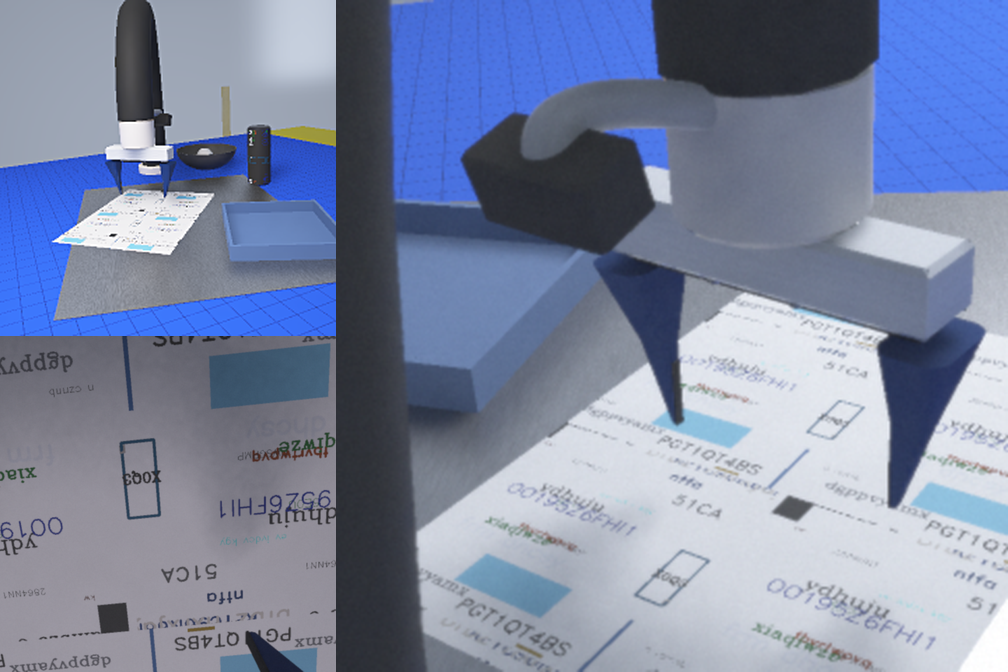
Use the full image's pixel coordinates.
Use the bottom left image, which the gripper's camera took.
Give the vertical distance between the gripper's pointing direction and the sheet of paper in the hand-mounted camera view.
4.5 cm up
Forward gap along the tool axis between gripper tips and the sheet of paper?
About 2.7 cm
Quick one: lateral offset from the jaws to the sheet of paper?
0.9 cm right
